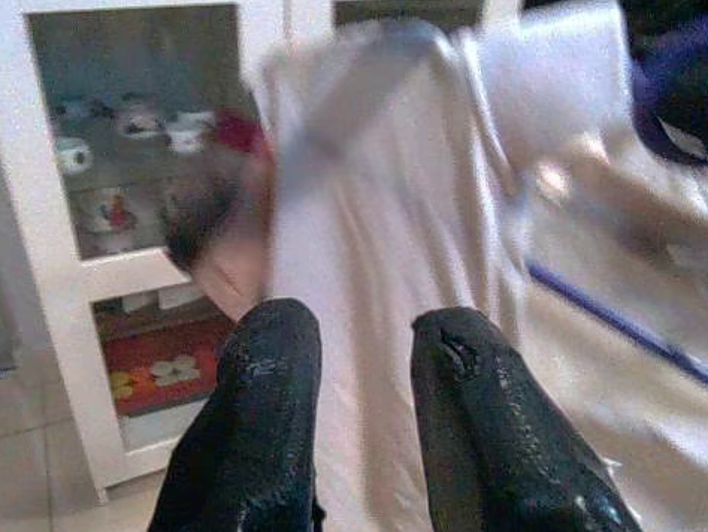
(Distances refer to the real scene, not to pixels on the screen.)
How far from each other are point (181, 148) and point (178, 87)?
8.5 centimetres

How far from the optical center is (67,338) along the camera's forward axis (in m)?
0.787

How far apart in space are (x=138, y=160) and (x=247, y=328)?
801 mm

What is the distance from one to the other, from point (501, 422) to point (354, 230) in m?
0.221

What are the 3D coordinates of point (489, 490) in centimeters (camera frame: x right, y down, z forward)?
(1.4, 2.3, 6.2)

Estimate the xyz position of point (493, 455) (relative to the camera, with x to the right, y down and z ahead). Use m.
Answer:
(0.015, 0.020, 0.064)

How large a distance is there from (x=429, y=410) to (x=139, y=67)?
81.2cm

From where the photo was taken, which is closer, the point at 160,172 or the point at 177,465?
the point at 177,465

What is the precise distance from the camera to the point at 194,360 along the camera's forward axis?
107.6 centimetres

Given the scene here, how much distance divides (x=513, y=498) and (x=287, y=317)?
0.041 metres

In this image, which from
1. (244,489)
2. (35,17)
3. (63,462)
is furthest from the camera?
(63,462)

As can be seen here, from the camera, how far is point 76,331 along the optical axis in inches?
31.02

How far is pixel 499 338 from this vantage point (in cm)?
8.2

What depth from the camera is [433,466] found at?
81 millimetres

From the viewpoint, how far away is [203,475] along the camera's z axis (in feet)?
0.205

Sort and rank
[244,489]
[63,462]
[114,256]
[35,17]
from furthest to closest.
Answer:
[63,462], [114,256], [35,17], [244,489]

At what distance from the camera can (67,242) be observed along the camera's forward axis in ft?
2.406

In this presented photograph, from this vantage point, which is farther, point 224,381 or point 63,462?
point 63,462

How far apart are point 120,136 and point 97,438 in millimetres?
446

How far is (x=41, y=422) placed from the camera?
3.556 feet

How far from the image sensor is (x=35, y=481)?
0.974 m

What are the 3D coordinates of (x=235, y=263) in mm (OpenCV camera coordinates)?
(-65, -1, 330)

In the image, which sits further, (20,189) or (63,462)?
(63,462)
